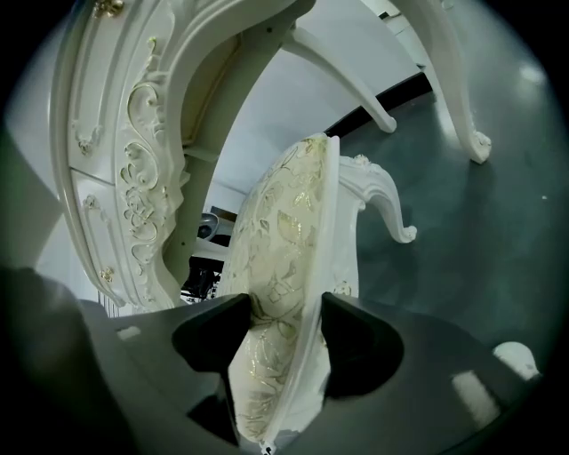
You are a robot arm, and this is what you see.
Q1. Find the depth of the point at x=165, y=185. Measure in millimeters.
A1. about 114 millimeters

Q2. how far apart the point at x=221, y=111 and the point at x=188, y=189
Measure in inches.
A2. about 11.1 inches

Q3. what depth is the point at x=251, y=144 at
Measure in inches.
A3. about 39.8 inches

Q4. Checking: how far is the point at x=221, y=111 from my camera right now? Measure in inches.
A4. about 11.5 inches

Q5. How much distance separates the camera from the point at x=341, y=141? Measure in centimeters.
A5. about 70.6 centimeters

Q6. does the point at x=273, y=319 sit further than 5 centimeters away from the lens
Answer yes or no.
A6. yes

